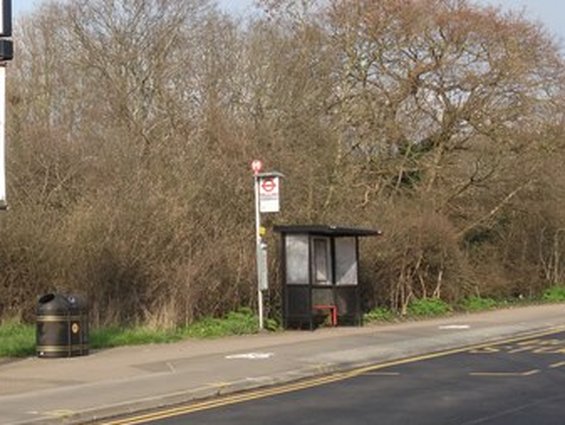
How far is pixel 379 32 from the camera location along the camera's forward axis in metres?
34.2

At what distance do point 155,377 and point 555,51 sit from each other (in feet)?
82.7

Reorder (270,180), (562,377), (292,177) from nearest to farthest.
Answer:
1. (562,377)
2. (270,180)
3. (292,177)

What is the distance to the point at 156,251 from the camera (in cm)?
2307

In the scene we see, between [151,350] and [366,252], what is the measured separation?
1165 cm

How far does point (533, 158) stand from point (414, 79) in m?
4.99

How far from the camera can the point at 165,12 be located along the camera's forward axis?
41507 mm

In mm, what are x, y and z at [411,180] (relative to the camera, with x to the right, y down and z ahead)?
(4429, -1108, 34867)

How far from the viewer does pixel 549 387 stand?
13386 mm

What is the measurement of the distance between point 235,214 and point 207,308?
3.75 meters

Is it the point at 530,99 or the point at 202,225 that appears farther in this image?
the point at 530,99

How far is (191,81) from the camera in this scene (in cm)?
3390

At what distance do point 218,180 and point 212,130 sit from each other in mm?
2828

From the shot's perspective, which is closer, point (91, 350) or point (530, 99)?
point (91, 350)

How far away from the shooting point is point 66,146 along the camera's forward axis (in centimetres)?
2522

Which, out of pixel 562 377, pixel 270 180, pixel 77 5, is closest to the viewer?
pixel 562 377

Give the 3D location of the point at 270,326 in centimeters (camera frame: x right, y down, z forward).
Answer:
(-29, 269, 2369)

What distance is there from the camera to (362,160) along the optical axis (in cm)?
3394

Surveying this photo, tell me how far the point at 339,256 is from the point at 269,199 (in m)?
3.04

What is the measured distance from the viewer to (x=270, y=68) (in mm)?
32729

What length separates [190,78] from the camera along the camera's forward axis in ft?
112

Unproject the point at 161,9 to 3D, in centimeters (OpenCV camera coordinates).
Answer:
(-509, -858, 4161)

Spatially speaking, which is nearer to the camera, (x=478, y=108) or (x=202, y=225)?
(x=202, y=225)
